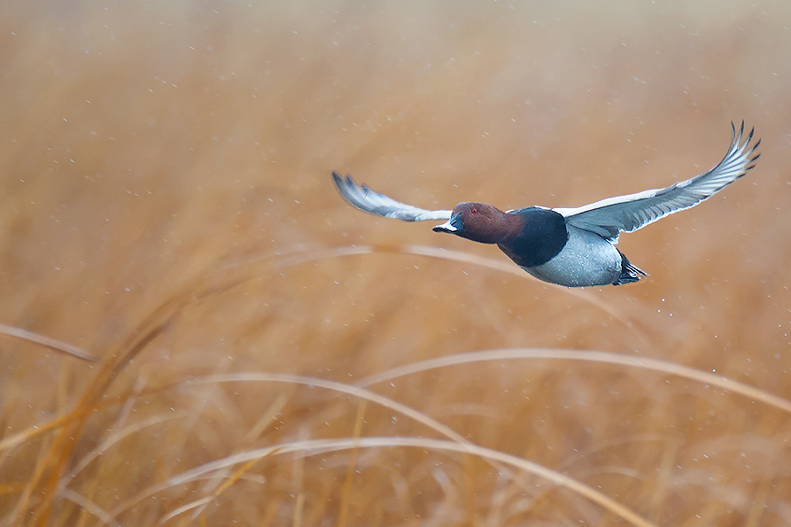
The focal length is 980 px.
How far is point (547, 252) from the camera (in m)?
1.554
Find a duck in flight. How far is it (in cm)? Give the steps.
Location: (567, 229)
Edge pixels: (347, 200), (752, 166)
Size in pixels = sqrt((752 - 347)^2 + (200 - 166)^2) = 406 px
Real size: about 66.0 cm
Distance = focal length * real size / size in pixels = 980 * 66.0 / 406 = 159.3 cm
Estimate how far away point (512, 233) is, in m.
1.526
